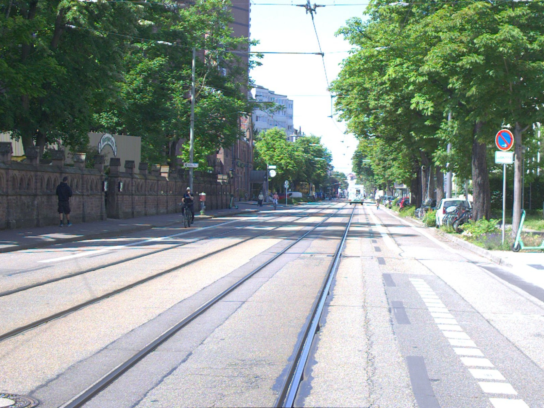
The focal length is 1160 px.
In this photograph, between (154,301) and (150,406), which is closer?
(150,406)

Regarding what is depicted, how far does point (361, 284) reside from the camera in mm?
18500

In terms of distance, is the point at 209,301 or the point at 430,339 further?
the point at 209,301

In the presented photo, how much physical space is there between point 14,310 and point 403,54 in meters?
31.7

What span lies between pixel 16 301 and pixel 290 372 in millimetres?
6264

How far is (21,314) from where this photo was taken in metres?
13.4

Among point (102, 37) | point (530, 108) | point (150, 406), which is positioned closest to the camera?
point (150, 406)

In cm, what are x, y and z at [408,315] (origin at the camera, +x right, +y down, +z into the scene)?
(165, 134, 1408)

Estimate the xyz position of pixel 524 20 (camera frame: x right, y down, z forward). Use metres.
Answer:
(7.30, -5.26, 33.62)

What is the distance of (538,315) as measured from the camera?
14945mm

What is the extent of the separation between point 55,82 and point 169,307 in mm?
38619

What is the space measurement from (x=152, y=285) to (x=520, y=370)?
27.6ft

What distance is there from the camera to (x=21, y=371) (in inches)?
364

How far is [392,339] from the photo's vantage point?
1177cm

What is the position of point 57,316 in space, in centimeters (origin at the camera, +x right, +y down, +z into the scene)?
(-242, 126, 1317)

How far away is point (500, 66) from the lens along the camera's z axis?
3231 cm

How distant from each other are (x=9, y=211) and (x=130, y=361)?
28.5 m

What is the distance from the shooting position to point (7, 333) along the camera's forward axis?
11650 millimetres

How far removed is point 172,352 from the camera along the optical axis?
10529mm

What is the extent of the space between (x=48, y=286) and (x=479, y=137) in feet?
92.4

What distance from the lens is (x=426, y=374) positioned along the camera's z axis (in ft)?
31.4

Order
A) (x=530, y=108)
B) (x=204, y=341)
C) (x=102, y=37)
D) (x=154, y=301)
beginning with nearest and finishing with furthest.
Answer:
(x=204, y=341), (x=154, y=301), (x=530, y=108), (x=102, y=37)

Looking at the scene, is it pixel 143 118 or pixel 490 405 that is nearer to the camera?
pixel 490 405
